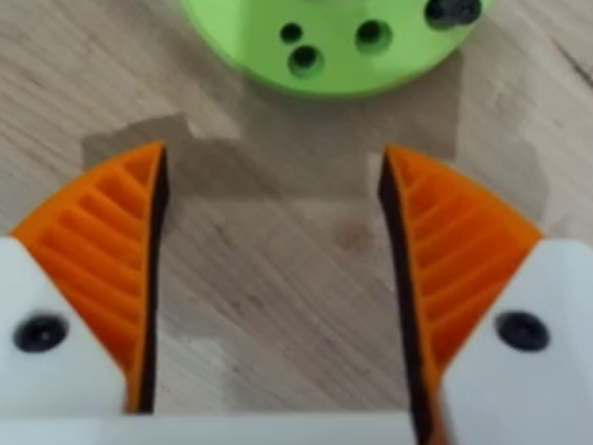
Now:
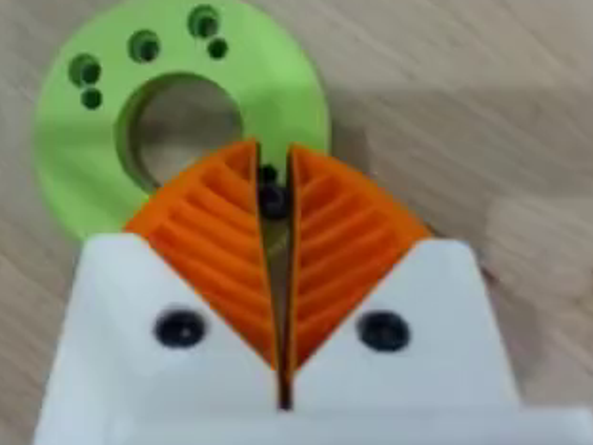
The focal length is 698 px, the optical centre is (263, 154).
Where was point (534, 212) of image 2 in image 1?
out of view
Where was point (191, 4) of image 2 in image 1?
out of view
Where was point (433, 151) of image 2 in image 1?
out of view
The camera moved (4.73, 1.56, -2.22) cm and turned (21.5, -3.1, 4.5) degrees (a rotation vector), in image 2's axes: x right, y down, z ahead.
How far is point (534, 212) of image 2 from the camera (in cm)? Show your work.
Match in image 1: out of view, so can't triangulate
Estimated depth ≈ 21.9 cm
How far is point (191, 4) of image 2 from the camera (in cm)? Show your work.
Match in image 1: out of view, so can't triangulate
Estimated depth ≈ 20.6 cm
